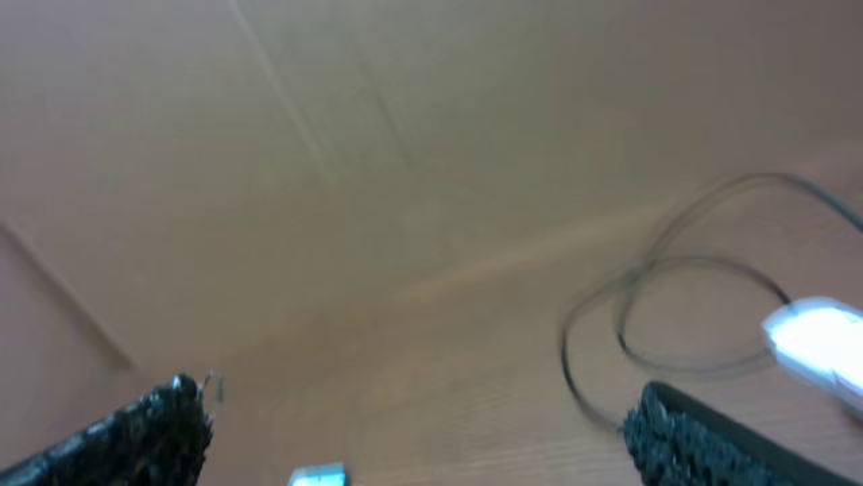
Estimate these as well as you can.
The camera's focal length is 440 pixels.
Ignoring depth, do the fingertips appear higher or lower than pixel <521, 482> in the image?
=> higher
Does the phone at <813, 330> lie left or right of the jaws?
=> right
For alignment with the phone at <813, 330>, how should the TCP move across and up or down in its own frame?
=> right 323 millimetres and down 148 millimetres
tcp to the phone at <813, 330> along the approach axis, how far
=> 231 millimetres
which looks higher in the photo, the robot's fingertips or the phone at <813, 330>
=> the phone at <813, 330>
